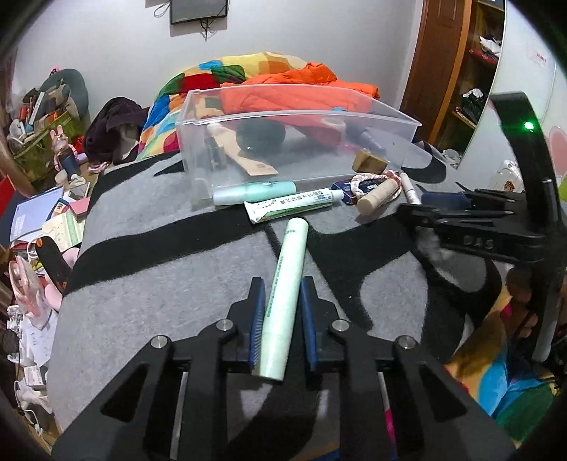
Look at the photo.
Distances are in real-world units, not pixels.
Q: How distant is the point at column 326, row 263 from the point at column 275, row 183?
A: The distance is about 8.3 cm.
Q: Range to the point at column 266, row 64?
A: Around 72.5 cm.
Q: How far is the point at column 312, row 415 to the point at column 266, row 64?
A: Best guess: 102.1 cm.
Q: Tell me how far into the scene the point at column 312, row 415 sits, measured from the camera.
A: Approximately 7.7 cm.
